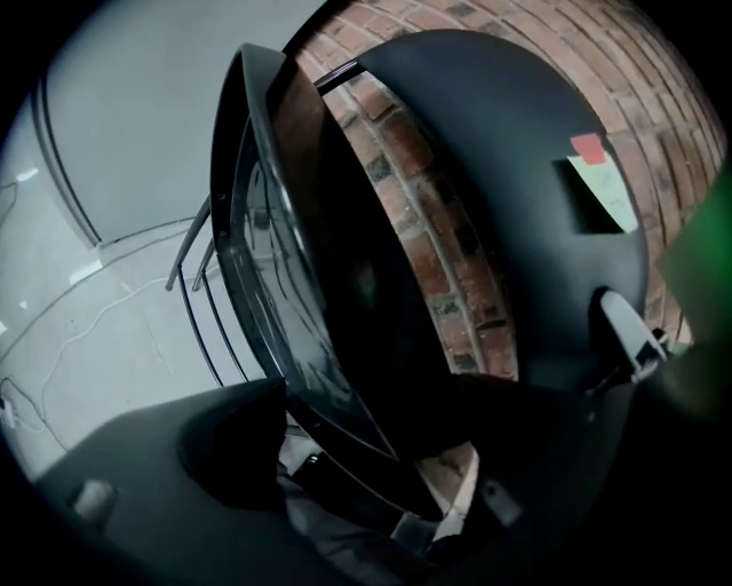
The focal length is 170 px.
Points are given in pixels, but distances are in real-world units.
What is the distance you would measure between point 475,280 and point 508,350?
0.135 metres

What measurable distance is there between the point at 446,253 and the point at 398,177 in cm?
13.6

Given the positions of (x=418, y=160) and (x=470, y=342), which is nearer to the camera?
(x=418, y=160)

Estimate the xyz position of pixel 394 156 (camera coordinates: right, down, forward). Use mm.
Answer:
(36, -207, 221)

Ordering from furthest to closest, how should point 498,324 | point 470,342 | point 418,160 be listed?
point 470,342, point 498,324, point 418,160

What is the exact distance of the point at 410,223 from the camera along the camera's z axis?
253 millimetres

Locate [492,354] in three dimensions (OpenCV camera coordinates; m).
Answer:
(0.209, 0.106, 0.250)

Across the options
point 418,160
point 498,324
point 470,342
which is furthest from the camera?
point 470,342

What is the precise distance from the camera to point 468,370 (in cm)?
28.5

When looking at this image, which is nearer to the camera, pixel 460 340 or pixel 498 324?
pixel 498 324

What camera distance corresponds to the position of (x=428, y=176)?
21.0cm

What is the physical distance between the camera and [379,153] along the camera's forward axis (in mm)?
230

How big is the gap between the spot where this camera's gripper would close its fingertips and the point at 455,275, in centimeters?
19.6

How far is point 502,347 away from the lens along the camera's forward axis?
0.775 feet

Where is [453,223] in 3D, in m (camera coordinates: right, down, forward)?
(0.116, -0.096, 0.219)

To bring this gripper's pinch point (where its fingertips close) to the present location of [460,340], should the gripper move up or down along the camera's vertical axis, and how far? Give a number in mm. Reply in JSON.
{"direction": "down", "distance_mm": 30}

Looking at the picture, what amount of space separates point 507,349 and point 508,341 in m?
0.016

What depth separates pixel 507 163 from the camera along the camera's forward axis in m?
0.123

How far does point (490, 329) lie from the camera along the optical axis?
0.788 ft

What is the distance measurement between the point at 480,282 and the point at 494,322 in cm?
7.0

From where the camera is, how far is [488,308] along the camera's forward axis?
0.231m

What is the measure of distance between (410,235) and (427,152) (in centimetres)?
12.4

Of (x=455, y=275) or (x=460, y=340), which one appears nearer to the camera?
(x=455, y=275)

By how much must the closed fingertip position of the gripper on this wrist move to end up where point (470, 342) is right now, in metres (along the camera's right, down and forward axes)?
(0.164, 0.033, 0.156)

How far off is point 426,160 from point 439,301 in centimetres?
21.5

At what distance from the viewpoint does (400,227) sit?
26.2 cm
